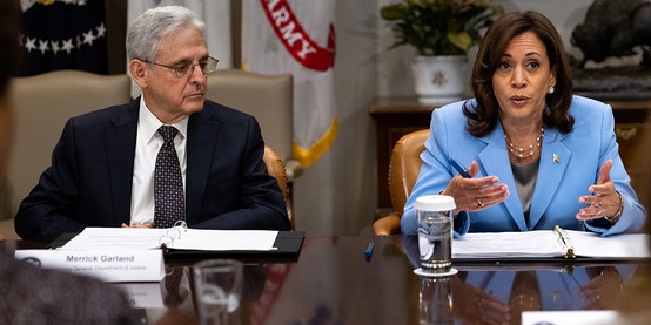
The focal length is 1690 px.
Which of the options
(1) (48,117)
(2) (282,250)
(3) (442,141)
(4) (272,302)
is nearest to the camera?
(4) (272,302)

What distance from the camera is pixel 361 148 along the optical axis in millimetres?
9883

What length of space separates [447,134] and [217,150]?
807mm

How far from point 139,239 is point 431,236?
0.90 m

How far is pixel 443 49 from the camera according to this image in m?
8.83

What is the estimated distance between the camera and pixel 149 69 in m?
5.77

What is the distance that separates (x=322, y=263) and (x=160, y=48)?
65.8 inches

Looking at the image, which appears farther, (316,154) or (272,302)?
(316,154)

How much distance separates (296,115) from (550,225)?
4.11m

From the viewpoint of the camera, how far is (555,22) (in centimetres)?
936

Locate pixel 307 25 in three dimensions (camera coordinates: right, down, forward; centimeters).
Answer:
(-10, -73, 896)

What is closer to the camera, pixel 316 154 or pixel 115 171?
pixel 115 171

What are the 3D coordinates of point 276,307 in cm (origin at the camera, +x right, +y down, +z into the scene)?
(-11, 32, 366)

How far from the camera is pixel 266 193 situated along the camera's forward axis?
559 cm

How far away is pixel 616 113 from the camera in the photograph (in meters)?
8.40

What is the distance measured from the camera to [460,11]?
8.62m

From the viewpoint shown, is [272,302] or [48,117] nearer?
[272,302]

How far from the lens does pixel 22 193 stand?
7.79 meters

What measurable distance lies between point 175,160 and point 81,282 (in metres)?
3.72

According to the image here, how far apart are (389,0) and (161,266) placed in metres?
5.64

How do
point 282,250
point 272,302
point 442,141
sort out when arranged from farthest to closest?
point 442,141 → point 282,250 → point 272,302

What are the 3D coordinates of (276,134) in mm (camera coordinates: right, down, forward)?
(-222, -129, 7713)

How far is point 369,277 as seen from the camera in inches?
160
